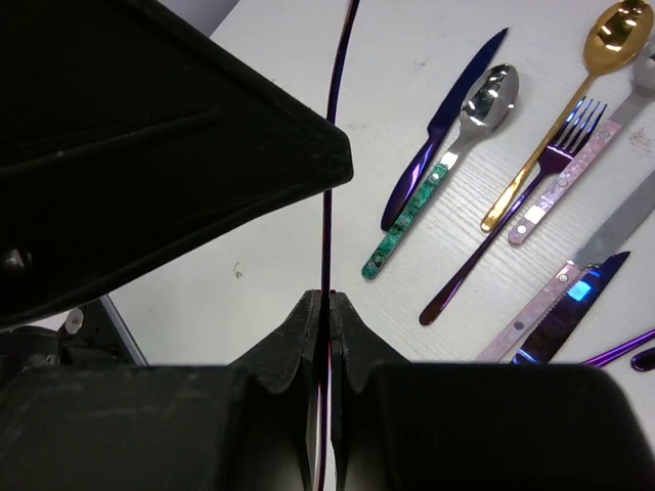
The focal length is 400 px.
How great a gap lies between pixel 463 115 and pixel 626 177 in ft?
0.424

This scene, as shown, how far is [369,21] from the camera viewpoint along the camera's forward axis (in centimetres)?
42.7

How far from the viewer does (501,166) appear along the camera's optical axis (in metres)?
0.329

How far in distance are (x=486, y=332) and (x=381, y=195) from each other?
146 millimetres

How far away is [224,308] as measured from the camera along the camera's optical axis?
40.0 centimetres

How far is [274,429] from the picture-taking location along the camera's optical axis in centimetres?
4.9

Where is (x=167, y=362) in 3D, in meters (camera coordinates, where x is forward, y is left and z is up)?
(0.410, 0.160, -0.122)

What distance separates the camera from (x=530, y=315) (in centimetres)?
28.8

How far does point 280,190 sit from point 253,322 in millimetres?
308

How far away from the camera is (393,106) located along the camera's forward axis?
0.386m

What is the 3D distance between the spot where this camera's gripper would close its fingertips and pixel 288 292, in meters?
0.230

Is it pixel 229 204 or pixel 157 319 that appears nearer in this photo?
pixel 229 204

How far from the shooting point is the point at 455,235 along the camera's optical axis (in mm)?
329

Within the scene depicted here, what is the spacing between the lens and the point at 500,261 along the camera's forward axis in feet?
1.017

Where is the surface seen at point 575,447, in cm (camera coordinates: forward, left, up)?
(2.9, -1.9, -1.5)

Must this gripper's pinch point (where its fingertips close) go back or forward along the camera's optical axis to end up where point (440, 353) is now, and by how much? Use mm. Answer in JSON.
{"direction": "forward", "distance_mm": 160}

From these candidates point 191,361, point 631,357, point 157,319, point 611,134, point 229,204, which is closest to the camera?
point 229,204

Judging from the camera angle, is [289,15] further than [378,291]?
Yes

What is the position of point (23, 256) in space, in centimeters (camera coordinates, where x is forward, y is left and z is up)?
(7.1, 5.3, -0.2)

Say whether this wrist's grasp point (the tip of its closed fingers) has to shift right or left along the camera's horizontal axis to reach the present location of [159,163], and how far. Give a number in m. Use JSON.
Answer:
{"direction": "left", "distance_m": 0.031}

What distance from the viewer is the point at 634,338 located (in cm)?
26.4

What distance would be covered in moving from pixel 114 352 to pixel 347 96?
368 mm

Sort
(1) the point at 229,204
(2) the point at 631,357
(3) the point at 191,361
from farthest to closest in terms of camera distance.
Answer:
(3) the point at 191,361 → (2) the point at 631,357 → (1) the point at 229,204

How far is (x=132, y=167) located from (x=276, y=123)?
0.100 ft

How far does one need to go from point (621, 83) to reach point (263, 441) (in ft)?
1.264

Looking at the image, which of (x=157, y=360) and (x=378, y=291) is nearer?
(x=378, y=291)

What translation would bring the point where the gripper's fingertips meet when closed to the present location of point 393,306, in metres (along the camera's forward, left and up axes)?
(0.184, -0.057, -0.031)
